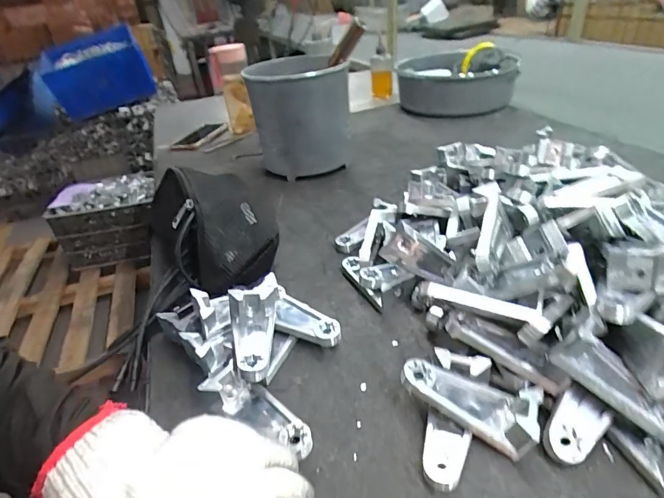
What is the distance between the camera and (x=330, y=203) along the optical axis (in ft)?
2.139

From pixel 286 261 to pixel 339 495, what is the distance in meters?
0.299

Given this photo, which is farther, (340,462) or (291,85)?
(291,85)

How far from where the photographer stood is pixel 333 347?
0.388 metres

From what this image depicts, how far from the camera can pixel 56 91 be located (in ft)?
7.438

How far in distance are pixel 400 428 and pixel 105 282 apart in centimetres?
168.7

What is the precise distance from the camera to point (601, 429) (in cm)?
29.0

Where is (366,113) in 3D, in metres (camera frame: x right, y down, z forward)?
(0.086, -0.340, 1.038)

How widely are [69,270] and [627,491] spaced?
1945 millimetres

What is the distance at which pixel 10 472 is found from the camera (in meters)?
0.232

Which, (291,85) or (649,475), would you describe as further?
(291,85)

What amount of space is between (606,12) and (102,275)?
2.544 m

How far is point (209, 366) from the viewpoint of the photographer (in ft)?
1.230

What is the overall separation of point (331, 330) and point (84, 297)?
5.200 feet

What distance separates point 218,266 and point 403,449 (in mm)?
267

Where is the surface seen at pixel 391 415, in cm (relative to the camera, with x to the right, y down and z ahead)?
(4.7, 13.3, 33.1)

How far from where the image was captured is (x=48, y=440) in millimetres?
232

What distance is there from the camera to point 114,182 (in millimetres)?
1759

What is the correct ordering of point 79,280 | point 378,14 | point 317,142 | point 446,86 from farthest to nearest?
point 378,14
point 79,280
point 446,86
point 317,142

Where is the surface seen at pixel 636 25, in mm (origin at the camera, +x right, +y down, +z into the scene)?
(1308, -960, 1780)

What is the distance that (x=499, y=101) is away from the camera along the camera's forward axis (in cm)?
93.0

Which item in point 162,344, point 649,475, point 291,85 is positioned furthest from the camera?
point 291,85

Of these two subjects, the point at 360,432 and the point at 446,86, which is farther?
the point at 446,86
